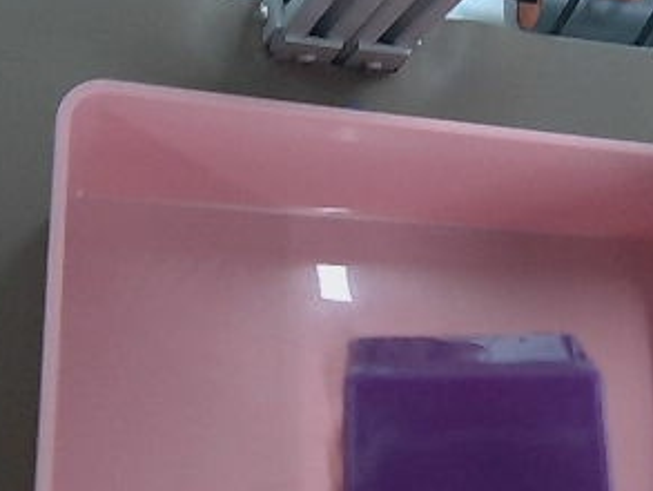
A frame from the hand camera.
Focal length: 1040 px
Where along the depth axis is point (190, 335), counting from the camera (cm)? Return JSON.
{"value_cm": 42.9}
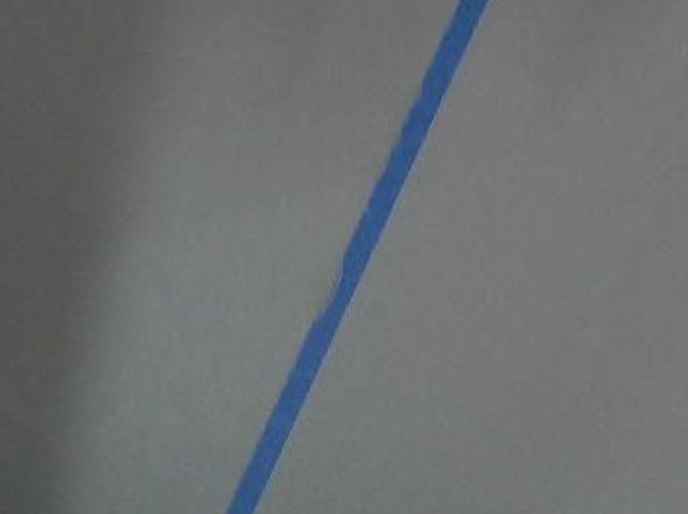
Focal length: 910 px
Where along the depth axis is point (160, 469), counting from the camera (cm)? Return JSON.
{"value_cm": 36.8}
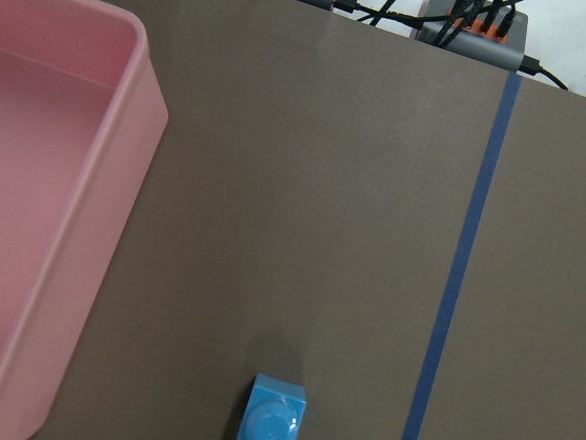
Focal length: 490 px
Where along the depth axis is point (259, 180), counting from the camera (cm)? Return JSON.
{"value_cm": 32.5}
